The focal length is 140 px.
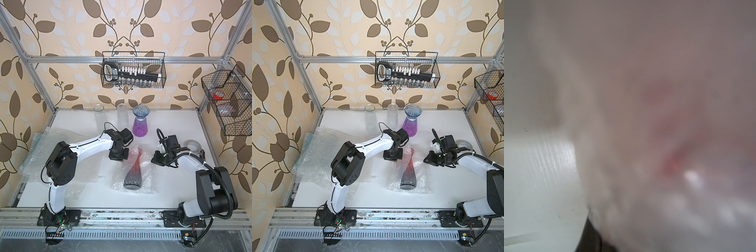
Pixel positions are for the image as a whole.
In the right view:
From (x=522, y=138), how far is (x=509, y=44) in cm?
6.6

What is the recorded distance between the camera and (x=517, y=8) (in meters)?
0.076

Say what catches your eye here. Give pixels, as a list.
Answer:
- blurred bubble wrap (685,130)

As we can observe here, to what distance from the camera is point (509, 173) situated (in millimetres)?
110

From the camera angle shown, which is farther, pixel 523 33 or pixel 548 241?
pixel 548 241

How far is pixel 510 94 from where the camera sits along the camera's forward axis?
3.54 inches

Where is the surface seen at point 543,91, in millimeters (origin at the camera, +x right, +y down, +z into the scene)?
(-66, -25, 96)

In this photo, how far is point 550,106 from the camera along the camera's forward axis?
0.333 feet

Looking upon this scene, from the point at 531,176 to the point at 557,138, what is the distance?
4.6cm

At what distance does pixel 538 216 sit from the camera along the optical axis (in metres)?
0.136

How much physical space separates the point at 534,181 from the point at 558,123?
63 mm

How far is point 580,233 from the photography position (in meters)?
0.161

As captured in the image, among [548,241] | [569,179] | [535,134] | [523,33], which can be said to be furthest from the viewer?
[548,241]

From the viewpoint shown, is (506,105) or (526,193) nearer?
(506,105)

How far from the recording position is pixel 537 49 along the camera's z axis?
0.086 metres

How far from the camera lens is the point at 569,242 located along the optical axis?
162 millimetres

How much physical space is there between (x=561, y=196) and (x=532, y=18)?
0.144 m

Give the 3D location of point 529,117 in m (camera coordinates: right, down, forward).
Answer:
(-0.080, -0.006, 0.100)
